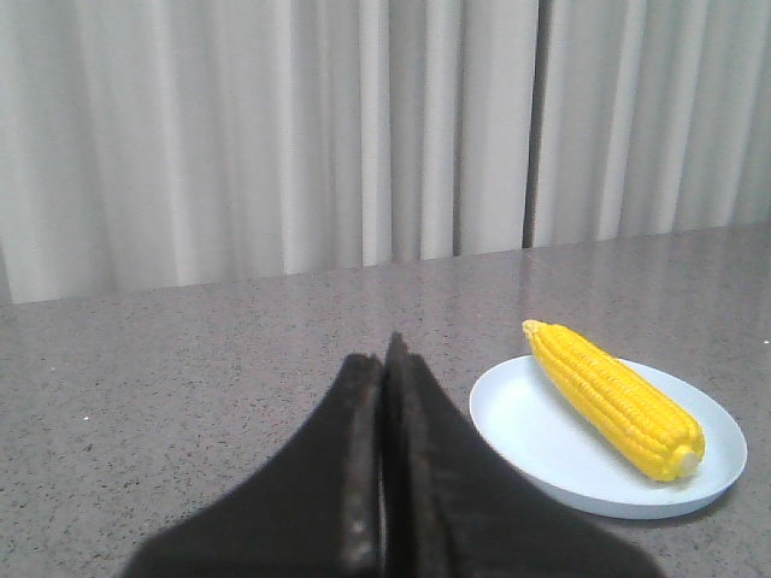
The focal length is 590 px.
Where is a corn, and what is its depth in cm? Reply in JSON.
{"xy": [648, 428], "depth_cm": 37.9}
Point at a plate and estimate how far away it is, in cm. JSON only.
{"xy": [521, 412], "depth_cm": 45.7}
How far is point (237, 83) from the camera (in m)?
0.707
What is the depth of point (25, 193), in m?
0.653
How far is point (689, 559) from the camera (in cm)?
32.7
